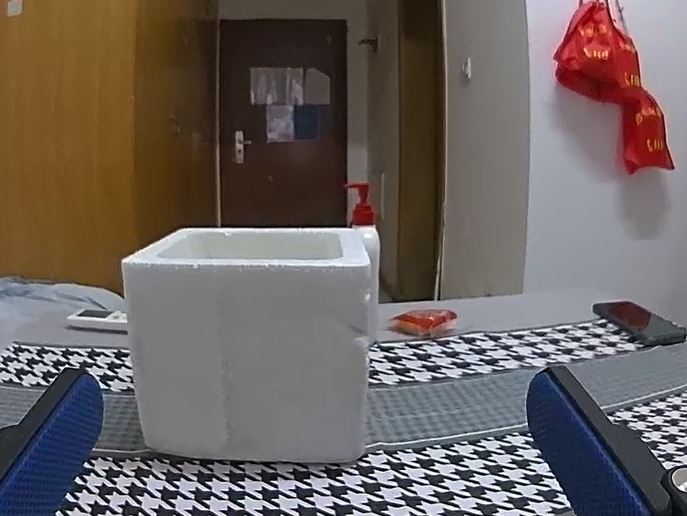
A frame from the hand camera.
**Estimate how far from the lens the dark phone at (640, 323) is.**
60.1 centimeters.

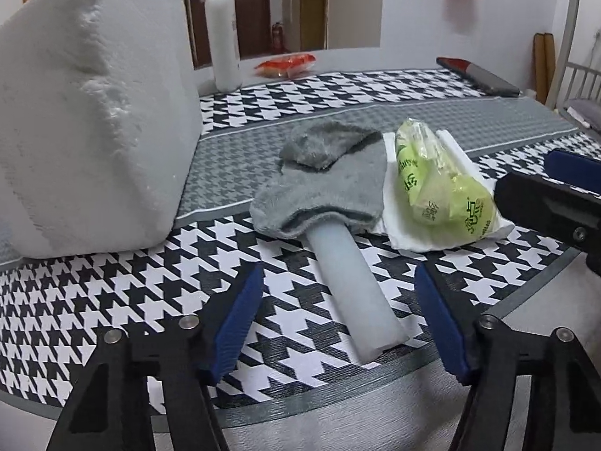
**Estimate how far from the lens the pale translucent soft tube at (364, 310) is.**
11.8 centimeters.

